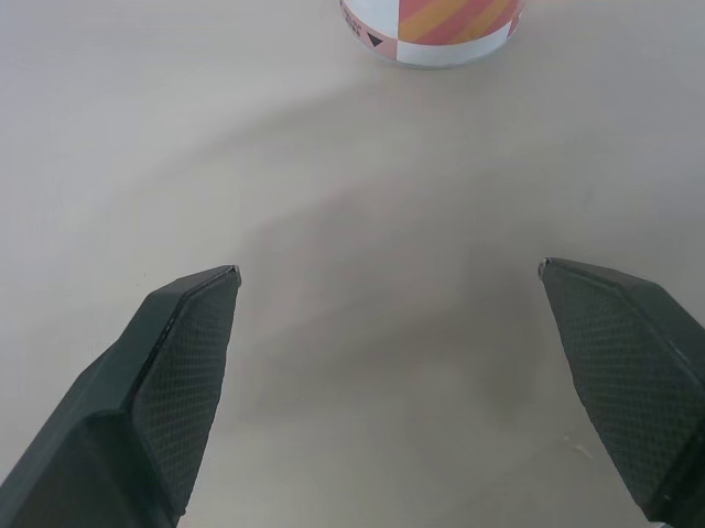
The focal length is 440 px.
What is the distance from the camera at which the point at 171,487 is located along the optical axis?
2.53 inches

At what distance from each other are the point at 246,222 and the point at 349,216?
0.032 meters

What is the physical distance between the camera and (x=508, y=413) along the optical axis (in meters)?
0.103

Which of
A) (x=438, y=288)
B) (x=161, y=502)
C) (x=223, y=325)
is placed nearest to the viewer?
(x=161, y=502)

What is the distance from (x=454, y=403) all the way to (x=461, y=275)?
0.036 meters

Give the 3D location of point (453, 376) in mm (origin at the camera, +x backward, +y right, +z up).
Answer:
(-112, 26, -30)

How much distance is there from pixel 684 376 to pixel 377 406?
0.219 feet

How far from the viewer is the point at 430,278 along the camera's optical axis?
12.4cm

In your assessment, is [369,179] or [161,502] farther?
[369,179]

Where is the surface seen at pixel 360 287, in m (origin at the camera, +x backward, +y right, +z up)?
(-0.124, 0.002, -0.007)

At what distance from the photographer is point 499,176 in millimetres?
135

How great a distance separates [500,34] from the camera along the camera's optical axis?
0.465 feet

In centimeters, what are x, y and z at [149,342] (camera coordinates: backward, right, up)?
(-6.4, -3.0, -1.2)

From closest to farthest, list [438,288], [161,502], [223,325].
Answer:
1. [161,502]
2. [223,325]
3. [438,288]

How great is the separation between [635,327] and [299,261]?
0.282 feet

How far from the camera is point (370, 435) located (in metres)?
0.104

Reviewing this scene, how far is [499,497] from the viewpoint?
9.1 centimetres

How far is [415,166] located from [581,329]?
73 mm

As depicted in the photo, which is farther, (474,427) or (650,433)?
(474,427)

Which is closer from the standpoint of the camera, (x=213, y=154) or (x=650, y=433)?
(x=650, y=433)

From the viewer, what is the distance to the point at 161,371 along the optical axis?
0.062 metres

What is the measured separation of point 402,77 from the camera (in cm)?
15.0
